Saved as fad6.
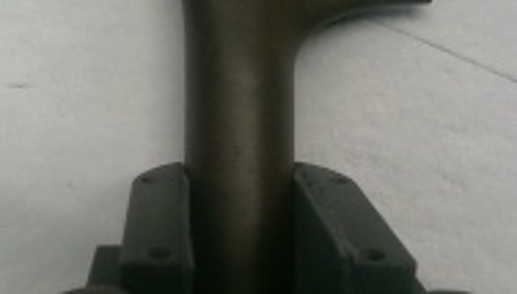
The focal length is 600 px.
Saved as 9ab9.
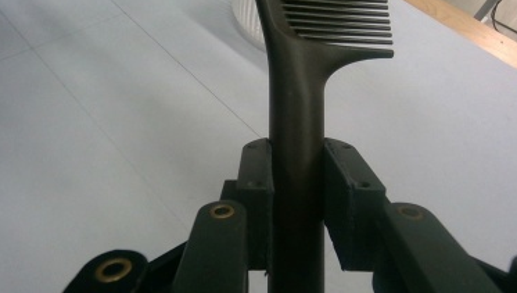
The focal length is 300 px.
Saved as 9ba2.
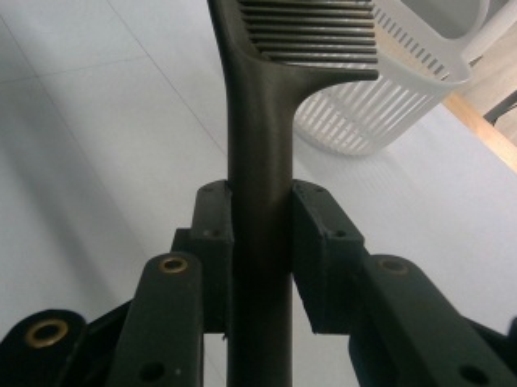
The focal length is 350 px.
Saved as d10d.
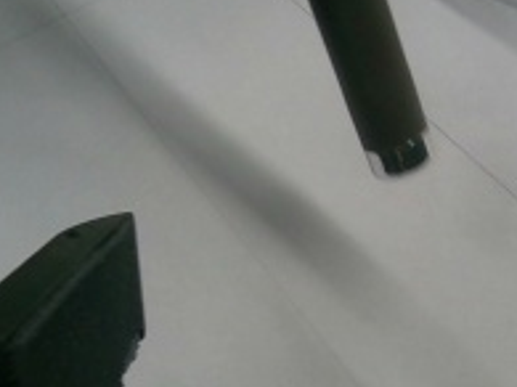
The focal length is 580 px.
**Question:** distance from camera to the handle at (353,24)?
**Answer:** 0.133 m

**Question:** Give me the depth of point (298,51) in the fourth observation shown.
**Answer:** 0.265 m

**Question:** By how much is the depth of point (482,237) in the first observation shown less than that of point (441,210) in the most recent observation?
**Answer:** 0.097 m

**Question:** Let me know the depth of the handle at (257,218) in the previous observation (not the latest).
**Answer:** 0.088 m

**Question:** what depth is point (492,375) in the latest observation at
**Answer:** 0.178 m

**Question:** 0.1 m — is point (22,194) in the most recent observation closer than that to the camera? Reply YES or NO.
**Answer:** NO

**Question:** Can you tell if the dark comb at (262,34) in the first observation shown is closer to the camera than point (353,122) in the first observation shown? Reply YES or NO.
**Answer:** YES

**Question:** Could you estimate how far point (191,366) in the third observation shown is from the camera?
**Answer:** 0.047 m

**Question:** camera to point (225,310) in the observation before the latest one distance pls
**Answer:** 0.073 m

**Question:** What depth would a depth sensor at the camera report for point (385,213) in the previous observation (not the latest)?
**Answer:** 0.298 m

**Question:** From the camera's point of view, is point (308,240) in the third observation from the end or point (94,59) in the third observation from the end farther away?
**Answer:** point (94,59) in the third observation from the end

